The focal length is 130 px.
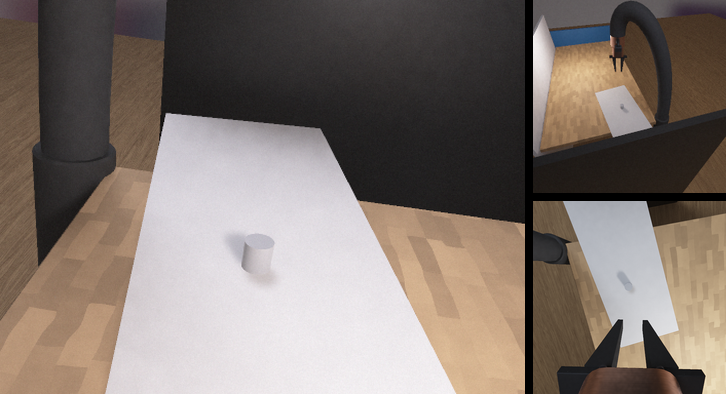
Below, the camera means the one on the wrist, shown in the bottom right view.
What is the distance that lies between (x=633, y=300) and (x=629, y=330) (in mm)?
120

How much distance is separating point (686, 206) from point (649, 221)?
3.139ft

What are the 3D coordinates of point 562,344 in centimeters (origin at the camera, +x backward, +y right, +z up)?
(-138.4, -71.8, -50.6)

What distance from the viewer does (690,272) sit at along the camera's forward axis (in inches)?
17.01

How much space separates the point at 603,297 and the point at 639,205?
1.029 feet

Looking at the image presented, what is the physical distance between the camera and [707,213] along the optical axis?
42.23 inches

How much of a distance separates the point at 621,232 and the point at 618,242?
0.034 metres

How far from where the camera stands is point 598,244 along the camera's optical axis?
41.1 centimetres

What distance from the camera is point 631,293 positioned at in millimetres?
449

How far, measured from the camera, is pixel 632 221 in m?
0.394

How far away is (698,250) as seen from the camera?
414 millimetres

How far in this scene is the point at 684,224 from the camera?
395 mm

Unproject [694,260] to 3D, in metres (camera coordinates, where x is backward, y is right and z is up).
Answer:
(-0.422, 0.220, 0.125)

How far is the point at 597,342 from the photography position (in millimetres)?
498

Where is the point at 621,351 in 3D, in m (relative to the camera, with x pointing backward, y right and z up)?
(-0.507, -0.032, -0.214)

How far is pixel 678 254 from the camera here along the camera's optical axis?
0.418m
